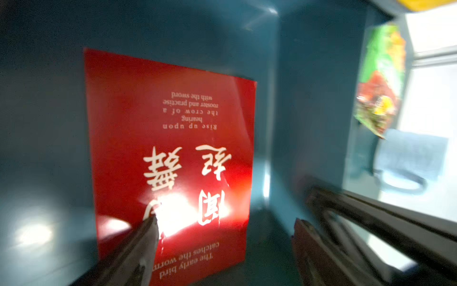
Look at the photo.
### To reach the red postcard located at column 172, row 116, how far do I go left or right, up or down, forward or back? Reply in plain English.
In gripper coordinates, the offset from the fingertips to the red postcard is 3.2 centimetres left, 5.7 centimetres up and 2.7 centimetres forward.

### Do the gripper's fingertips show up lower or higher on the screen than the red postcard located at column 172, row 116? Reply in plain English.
In the image, the gripper's fingertips appear lower than the red postcard located at column 172, row 116.

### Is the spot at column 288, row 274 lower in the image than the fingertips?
Yes.

